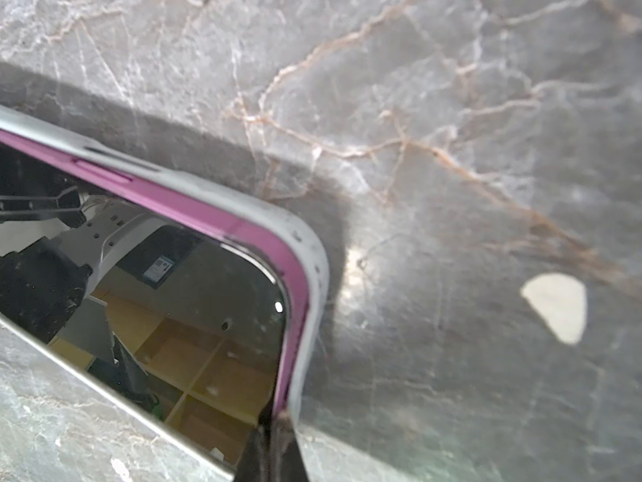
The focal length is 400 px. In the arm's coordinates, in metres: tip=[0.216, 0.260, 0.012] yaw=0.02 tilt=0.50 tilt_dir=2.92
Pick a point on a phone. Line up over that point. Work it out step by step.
Phone: at (167, 281)
Going straight down, the gripper lands at: (288, 411)
Gap right in the picture: about -0.032 m
Gap up in the picture: about 0.030 m
Picture right, in the arm's axes = (cos(yaw), sin(yaw)) = (cos(0.02), sin(0.02)) = (1.000, 0.020)
Picture up, in the arm's axes = (-sin(yaw), cos(yaw)) = (-0.020, 1.000)
Move = gap right * picture right + gap up * picture up = -0.032 * (1.000, 0.020) + 0.030 * (-0.020, 1.000) = (-0.033, 0.029) m
Goal = tip + move = (0.216, 0.260) + (-0.033, 0.029) = (0.183, 0.289) m
Distance to move = sqrt((-0.033)^2 + 0.029^2) = 0.044 m
Lined up before the move (within 0.02 m)? 0.044 >= 0.02, so no
